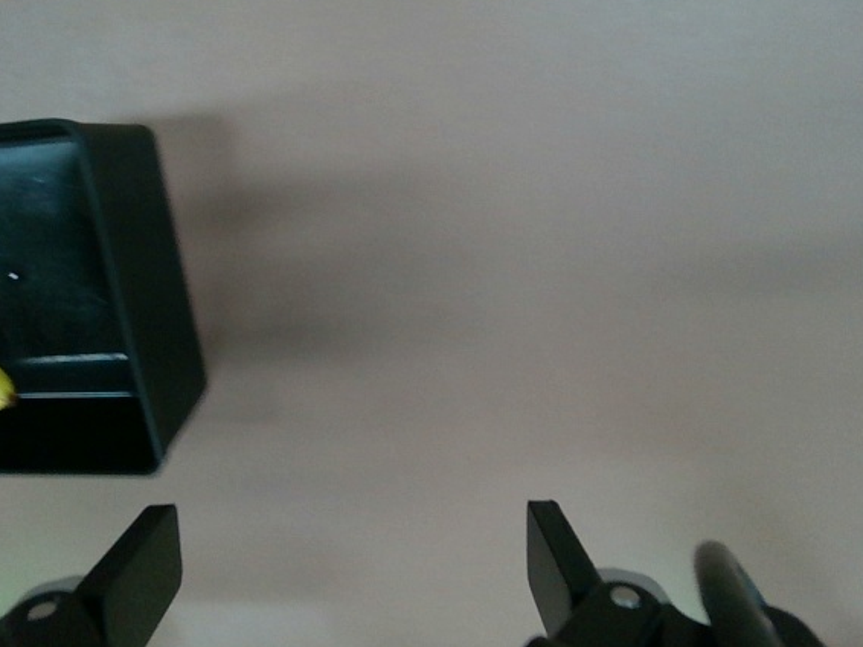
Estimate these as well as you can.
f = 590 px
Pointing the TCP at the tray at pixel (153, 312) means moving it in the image up.
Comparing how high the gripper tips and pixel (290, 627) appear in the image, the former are higher.
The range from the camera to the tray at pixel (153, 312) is 390mm.
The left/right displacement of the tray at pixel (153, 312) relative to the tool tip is 146mm left.
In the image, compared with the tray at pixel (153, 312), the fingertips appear lower.
